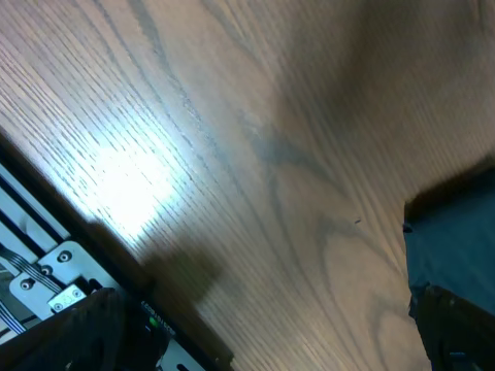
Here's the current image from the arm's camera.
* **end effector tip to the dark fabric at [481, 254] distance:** 291 mm
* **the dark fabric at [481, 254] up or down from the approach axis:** down
